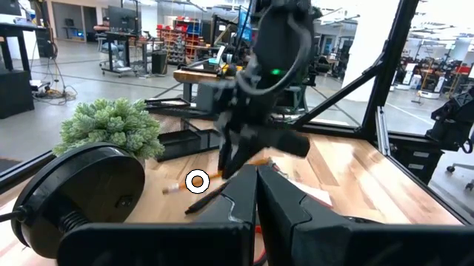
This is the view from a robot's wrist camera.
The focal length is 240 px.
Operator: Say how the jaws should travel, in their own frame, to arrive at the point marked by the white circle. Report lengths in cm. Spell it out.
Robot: left: eight centimetres / down: sixteen centimetres / forward: twenty-seven centimetres
